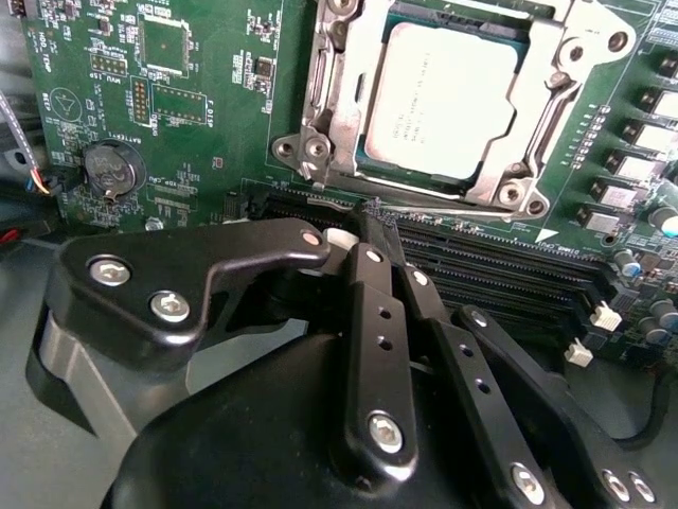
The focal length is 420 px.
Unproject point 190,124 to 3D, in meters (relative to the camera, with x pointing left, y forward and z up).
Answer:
(0.055, 0.154, 0.047)

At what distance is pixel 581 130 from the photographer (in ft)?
0.452

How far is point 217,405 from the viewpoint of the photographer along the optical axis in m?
0.064

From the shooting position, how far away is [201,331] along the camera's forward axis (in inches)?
2.77

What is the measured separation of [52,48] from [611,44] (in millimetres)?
184

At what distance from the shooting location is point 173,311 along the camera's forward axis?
0.070m

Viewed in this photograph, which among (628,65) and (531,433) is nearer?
(531,433)

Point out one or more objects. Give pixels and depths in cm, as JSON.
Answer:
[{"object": "coin battery", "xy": [112, 171], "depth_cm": 16.2}, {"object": "silvery cpu cover", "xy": [337, 94], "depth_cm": 13.6}]

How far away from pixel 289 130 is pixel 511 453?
12.1 centimetres

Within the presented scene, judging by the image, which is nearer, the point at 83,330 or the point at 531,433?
the point at 83,330

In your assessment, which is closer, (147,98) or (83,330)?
(83,330)

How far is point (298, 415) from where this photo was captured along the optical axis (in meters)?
0.068

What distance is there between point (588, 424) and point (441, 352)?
36mm

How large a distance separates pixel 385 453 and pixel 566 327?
14.3cm

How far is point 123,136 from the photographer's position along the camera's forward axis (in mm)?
160

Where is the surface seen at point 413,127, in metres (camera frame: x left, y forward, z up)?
(-0.025, 0.137, 0.041)

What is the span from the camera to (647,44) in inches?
4.83

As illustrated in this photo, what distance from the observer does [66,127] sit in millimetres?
161
